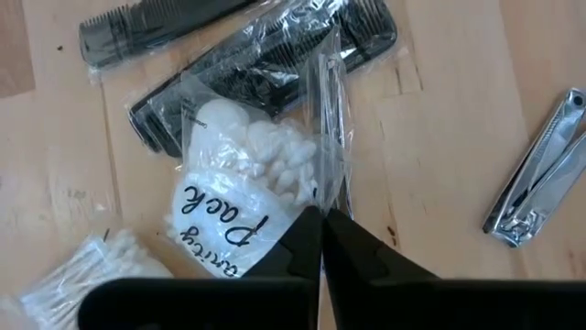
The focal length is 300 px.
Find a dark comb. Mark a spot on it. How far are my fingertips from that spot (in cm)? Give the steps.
Where the fingertips would meet: at (322, 217), depth: about 10.9 cm
Dark comb: at (257, 82), depth: about 15.3 cm
Forward = object depth - fingertip depth = 15.3 - 10.9 = 4.4 cm
Right of the fingertips: about -2.9 cm
Down from the fingertips: about -6.1 cm
Straight-line distance = sqrt(forward^2 + right^2 + down^2) = sqrt(4.4^2 + (-2.9)^2 + (-6.1)^2) = 8.1 cm
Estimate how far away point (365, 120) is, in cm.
15.4
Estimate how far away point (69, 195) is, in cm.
17.2
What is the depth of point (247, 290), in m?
0.04
